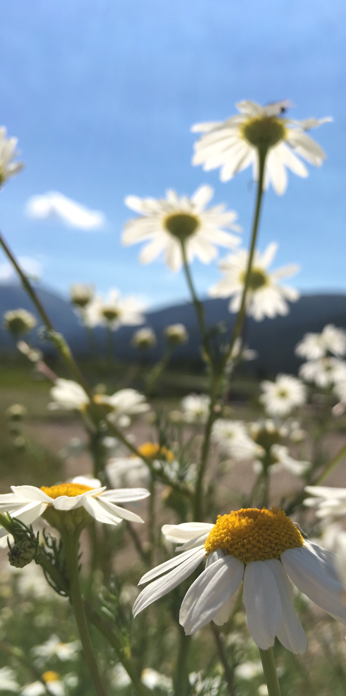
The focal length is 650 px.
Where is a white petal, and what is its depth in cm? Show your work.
Pixel: (289, 615)
Edge pixels: (275, 559), (297, 654)
Size in pixels = √((297 - 275)² + (654 - 559)²) = 98 px
Real size ≈ 1.1 cm
Depth = focal length × real size / size in pixels = 650 × 1.1 / 98 = 7.3 cm
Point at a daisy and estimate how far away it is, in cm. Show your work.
Pixel: (255, 138)
Edge pixels: (195, 144), (319, 147)
Size in pixels = √((319 - 195)² + (147 - 144)²) = 124 px
Real size ≈ 2.6 cm
Depth = focal length × real size / size in pixels = 650 × 2.6 / 124 = 13.6 cm
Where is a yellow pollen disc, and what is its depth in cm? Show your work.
Pixel: (254, 534)
Edge pixels: (208, 536), (300, 533)
Size in pixels = √((300 - 208)² + (536 - 533)²) = 92 px
Real size ≈ 1.2 cm
Depth = focal length × real size / size in pixels = 650 × 1.2 / 92 = 8.5 cm
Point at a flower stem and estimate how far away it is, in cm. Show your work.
Pixel: (250, 253)
Edge pixels: (223, 366), (265, 151)
Size in pixels = √((265 - 223)² + (366 - 151)²) = 219 px
Real size ≈ 4.4 cm
Depth = focal length × real size / size in pixels = 650 × 4.4 / 219 = 13.1 cm
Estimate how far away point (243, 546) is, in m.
0.082
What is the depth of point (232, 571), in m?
0.080
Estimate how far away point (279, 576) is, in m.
0.079
